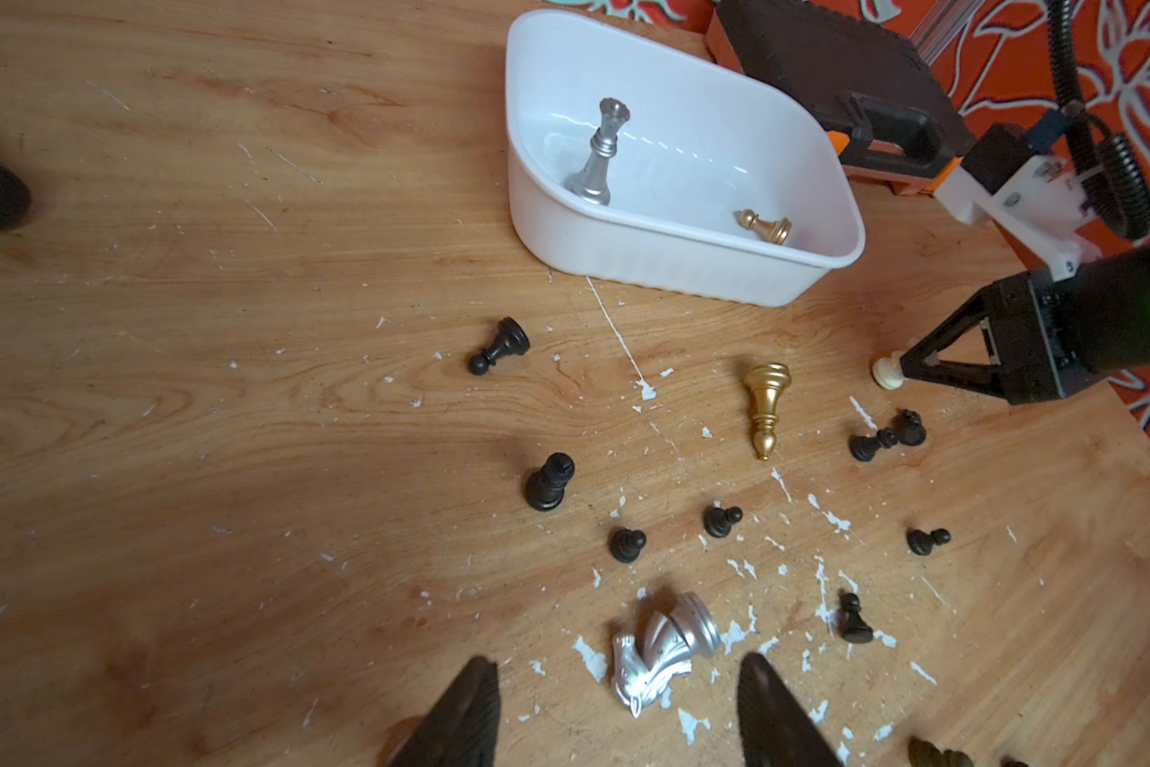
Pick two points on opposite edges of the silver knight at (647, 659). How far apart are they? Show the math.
True size ≈ 5.2 cm
Endpoints: (614, 687), (708, 610)
Size in the image = √((708 − 614)² + (687 − 610)²) = 122 px
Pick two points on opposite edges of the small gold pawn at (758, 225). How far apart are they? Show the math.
True size ≈ 4.1 cm
Endpoints: (737, 220), (789, 233)
Size in the image = √((789 − 737)² + (233 − 220)²) = 54 px
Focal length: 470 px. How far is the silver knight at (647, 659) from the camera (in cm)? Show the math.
Depth = focal length × true size / size in the image = 470 × 5.2 / 122 = 20.0 cm
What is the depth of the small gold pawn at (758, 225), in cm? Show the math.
Depth = focal length × true size / size in the image = 470 × 4.1 / 54 = 35.7 cm
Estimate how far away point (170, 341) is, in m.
0.208
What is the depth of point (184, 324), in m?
0.213
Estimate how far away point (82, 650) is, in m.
0.160
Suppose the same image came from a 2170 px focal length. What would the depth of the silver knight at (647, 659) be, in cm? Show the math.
Depth = focal length × true size / size in the image = 2170 × 5.2 / 122 = 92.5 cm
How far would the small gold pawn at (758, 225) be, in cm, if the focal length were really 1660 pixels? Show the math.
Depth = focal length × true size / size in the image = 1660 × 4.1 / 54 = 126.0 cm
